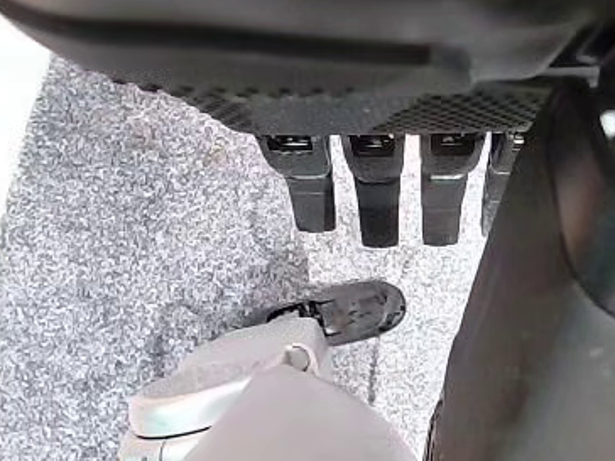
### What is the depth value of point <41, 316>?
23.7 inches

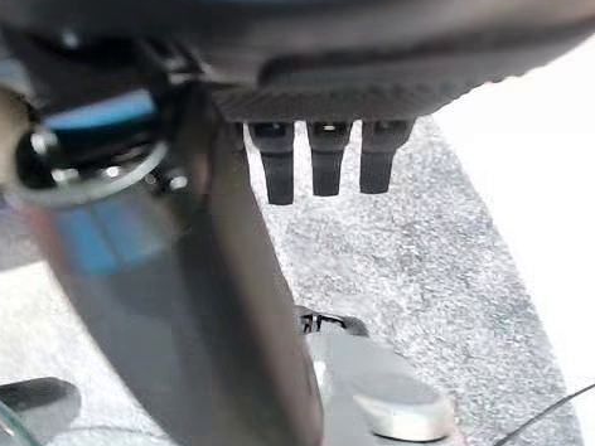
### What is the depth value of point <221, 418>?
3.1 inches

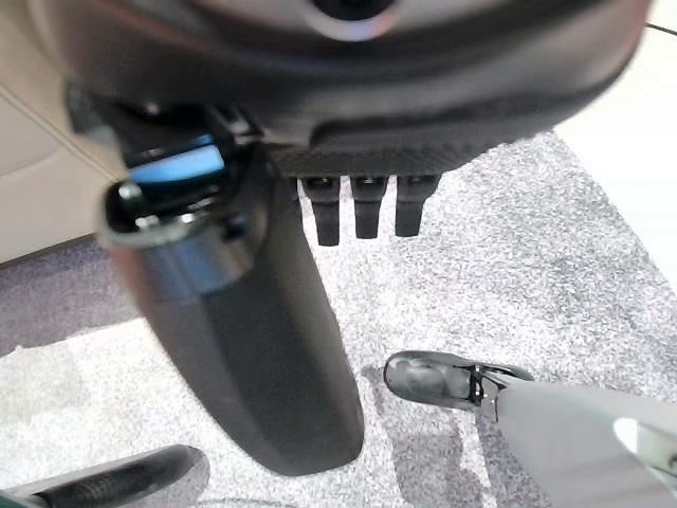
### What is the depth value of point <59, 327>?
19.1 inches

